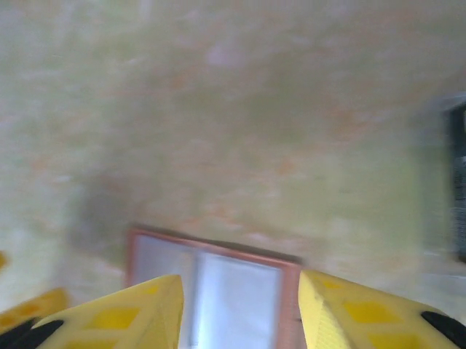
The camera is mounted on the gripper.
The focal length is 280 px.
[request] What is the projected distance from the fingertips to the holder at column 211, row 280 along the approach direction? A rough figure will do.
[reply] 10 cm
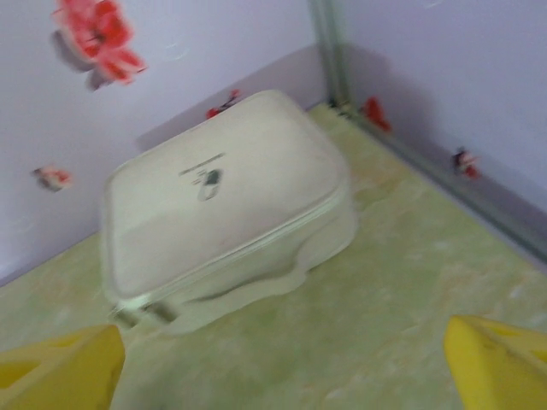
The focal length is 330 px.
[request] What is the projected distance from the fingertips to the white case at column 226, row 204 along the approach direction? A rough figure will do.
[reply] 23 cm
